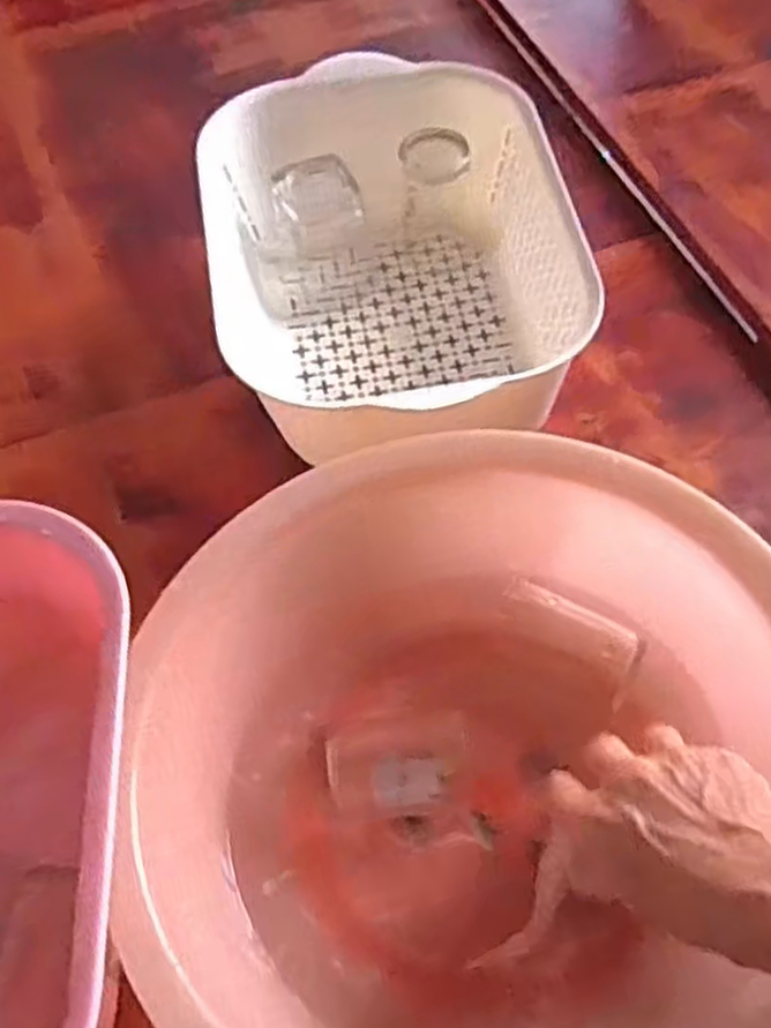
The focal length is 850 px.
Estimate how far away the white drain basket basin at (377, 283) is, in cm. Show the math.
Endpoints: (340, 52), (340, 457)
True size: about 26.5 cm
Size in the image = 457 - 52 = 405 px
Distance = focal length * true size / size in the image = 850 * 26.5 / 405 = 55.6 cm
